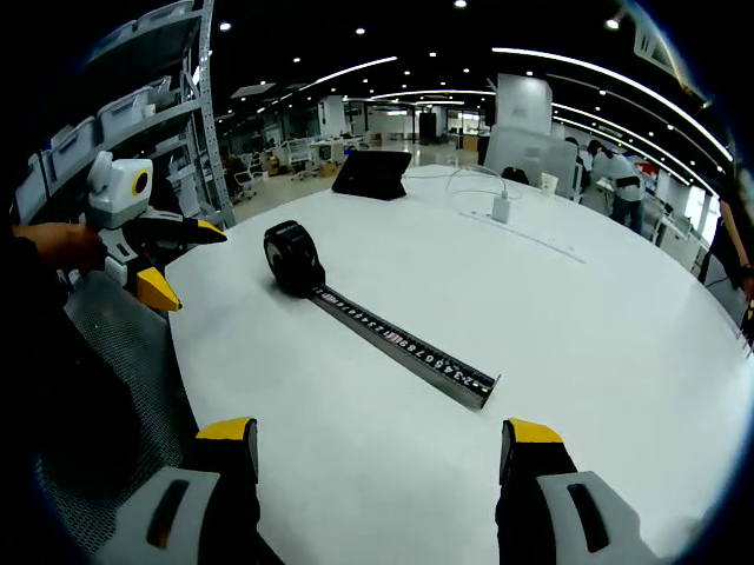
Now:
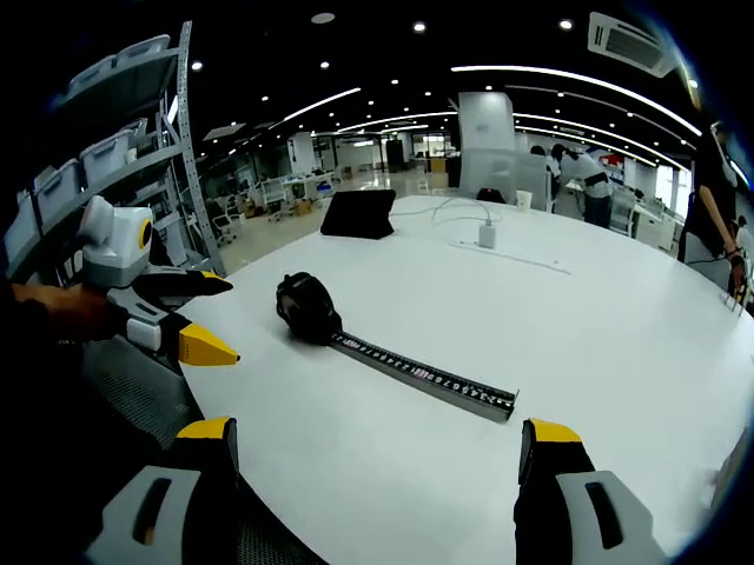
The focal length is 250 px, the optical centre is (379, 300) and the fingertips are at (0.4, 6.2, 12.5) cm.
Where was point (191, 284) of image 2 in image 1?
[187, 231]
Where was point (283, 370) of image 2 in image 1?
[259, 319]
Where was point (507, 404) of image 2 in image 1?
[484, 389]
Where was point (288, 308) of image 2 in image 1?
[272, 257]
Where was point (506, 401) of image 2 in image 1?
[483, 386]
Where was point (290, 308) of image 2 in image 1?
[274, 257]
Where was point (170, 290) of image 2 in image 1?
[163, 235]
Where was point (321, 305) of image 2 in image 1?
[302, 254]
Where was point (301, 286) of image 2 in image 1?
[285, 234]
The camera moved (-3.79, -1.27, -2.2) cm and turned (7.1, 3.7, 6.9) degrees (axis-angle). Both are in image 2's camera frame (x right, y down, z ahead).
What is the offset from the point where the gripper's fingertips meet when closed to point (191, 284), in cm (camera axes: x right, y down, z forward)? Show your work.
In image 1: (187, 231)
Lens distortion: too large to triangulate
Depth ≈ 21.9 cm
Right of the camera ≈ -20.7 cm
Down from the camera ≈ -1.8 cm
Offset = (right, down, depth) - fingertips = (-20.7, -1.8, 21.9) - (0.4, 6.2, 12.5) = (-21.1, -8.0, 9.4) cm
Between the fingers? no
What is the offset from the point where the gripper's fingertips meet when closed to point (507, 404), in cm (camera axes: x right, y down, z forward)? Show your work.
In image 1: (484, 389)
Lens distortion: too large to triangulate
Depth ≈ 19.6 cm
Right of the camera ≈ 11.9 cm
Down from the camera ≈ 9.7 cm
Offset = (right, down, depth) - fingertips = (11.9, 9.7, 19.6) - (0.4, 6.2, 12.5) = (11.5, 3.5, 7.1) cm
Between the fingers? no
